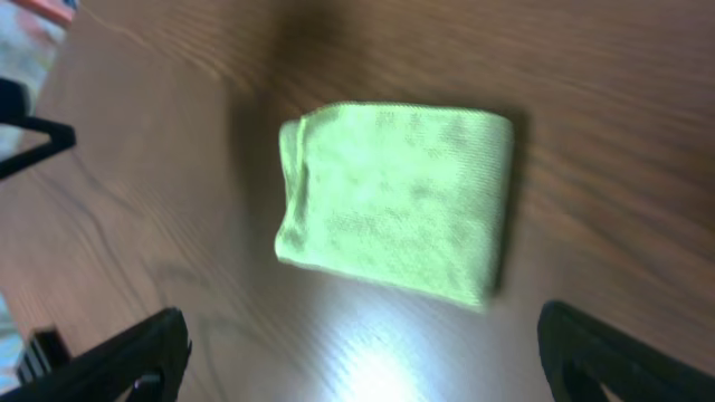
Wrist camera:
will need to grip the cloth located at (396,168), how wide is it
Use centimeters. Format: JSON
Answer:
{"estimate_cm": 15.0}
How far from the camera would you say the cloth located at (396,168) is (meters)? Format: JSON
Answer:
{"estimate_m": 0.224}
